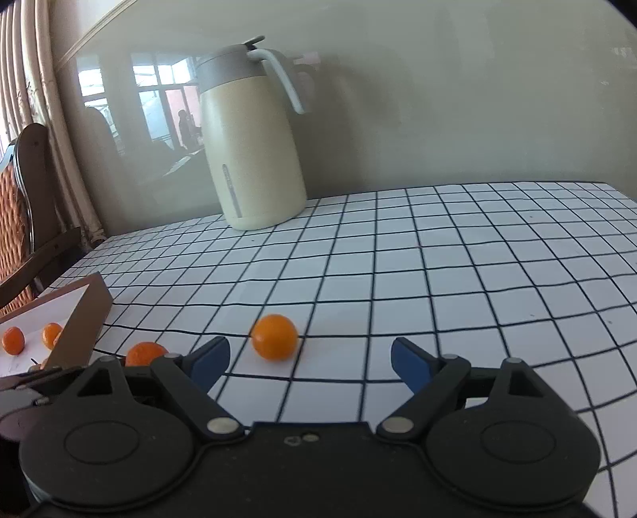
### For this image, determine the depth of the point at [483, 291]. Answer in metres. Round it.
0.21 m

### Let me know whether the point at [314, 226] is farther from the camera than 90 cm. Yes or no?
no

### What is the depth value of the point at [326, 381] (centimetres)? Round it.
18 cm

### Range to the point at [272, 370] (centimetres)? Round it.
19 cm

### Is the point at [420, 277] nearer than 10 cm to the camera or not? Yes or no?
no

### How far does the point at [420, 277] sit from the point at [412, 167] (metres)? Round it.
0.28 m

